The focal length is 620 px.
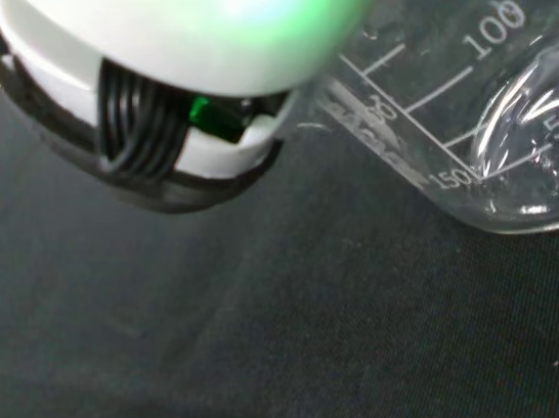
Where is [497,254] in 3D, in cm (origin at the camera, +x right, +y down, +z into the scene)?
(4.2, 0.9, 12.2)

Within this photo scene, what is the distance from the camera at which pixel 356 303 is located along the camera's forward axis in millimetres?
138

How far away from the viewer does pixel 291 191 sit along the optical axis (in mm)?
181

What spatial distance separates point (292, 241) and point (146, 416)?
5.9cm

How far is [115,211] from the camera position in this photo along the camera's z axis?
254mm

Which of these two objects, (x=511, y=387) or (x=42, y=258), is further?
(x=42, y=258)

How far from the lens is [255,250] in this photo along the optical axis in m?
0.174

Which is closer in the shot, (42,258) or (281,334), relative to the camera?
(281,334)

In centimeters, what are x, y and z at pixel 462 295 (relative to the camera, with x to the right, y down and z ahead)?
(3.5, 1.7, 12.1)

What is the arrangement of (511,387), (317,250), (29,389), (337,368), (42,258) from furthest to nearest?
(42,258) → (29,389) → (317,250) → (337,368) → (511,387)

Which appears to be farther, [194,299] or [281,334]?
[194,299]

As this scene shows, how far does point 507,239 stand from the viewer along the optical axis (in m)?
0.123

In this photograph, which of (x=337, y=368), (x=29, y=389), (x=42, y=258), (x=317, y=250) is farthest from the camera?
(x=42, y=258)

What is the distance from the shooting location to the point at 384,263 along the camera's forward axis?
5.51 inches

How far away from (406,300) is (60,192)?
0.228m

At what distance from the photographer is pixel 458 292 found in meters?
0.123

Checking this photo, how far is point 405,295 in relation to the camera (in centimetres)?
13.0

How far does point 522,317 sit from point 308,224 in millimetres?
67

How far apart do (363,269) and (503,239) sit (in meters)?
0.032

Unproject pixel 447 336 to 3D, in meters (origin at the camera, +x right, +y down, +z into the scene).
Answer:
(0.031, 0.024, 0.118)

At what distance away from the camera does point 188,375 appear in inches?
6.24

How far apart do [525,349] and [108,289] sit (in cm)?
14.8

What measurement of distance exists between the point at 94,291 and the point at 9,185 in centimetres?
18.9
